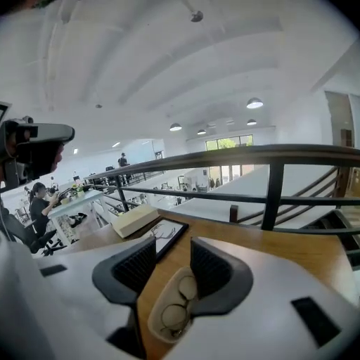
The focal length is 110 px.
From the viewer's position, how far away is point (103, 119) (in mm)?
3510

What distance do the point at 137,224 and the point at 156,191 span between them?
0.39m

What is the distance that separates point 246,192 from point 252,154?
5.177 feet

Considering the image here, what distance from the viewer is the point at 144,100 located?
3693 millimetres

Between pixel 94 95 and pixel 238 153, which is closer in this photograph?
pixel 238 153

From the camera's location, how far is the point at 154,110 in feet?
14.89

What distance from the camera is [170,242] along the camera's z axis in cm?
32.8

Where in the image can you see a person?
[38,206]

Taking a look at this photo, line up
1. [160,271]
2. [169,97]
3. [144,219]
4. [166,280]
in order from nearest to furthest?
[166,280], [160,271], [144,219], [169,97]

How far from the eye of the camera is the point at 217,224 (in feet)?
1.30

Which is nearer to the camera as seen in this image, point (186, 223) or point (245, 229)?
point (245, 229)

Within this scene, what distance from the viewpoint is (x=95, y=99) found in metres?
2.49

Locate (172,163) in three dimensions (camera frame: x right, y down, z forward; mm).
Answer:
(-41, -93, 594)

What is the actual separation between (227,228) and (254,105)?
12.841 ft

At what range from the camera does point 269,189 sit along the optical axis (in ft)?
1.25

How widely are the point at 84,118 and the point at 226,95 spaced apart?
603.2cm

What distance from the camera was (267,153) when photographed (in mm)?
344

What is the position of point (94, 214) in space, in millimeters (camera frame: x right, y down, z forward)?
(-2027, 824, 2019)
